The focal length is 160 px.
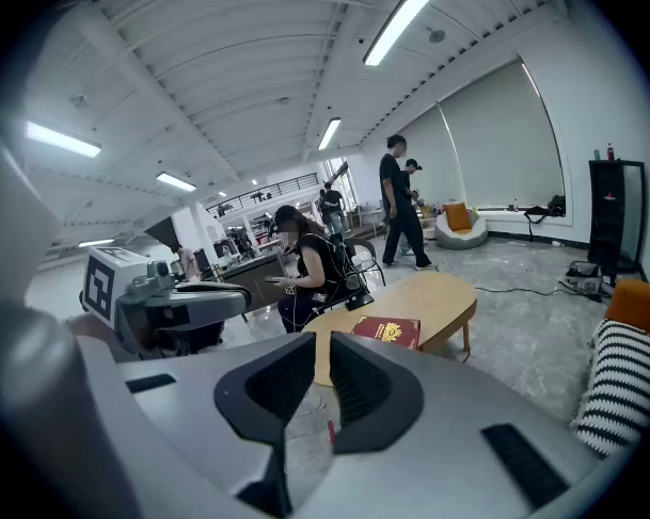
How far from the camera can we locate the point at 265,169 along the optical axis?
4.150 m

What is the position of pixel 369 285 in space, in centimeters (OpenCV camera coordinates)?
(60.4, 34.8, 210.0)

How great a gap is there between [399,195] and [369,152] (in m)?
3.567

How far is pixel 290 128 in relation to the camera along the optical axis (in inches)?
108.82

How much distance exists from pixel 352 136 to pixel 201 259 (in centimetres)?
587.9

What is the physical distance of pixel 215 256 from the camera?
14.933ft

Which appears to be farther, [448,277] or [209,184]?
[209,184]

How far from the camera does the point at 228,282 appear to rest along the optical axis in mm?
1920

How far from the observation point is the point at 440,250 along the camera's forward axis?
2.263 m

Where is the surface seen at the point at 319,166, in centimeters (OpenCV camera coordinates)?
(-17.7, -298.7, 470.5)

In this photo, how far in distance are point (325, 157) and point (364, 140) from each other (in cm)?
137.7

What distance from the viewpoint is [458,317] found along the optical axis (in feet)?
1.883

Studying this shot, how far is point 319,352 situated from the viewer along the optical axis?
0.683 meters

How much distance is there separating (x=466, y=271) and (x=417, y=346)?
5.445 ft

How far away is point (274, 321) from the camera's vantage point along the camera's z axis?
1948 mm

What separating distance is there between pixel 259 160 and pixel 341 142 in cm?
236.9

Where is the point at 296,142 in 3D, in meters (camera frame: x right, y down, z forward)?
(-0.729, -2.938, 3.436)

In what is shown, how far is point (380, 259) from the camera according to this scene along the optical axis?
2.848 m

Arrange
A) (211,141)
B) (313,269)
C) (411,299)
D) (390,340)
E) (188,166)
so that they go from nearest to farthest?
(390,340) → (411,299) → (313,269) → (211,141) → (188,166)

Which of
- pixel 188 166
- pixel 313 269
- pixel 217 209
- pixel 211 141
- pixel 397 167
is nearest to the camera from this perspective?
pixel 313 269

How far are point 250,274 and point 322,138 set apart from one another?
10.160 ft

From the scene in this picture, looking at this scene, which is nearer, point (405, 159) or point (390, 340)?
point (390, 340)

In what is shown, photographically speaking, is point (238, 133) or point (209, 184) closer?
point (238, 133)
